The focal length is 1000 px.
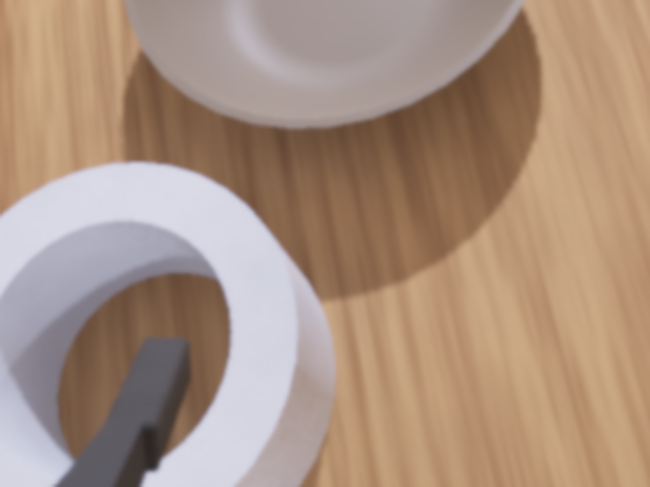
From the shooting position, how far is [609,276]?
0.31 metres

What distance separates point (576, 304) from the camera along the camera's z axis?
30.5 cm

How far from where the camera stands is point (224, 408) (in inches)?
10.56

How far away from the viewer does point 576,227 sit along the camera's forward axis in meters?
0.31

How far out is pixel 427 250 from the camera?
0.32 metres
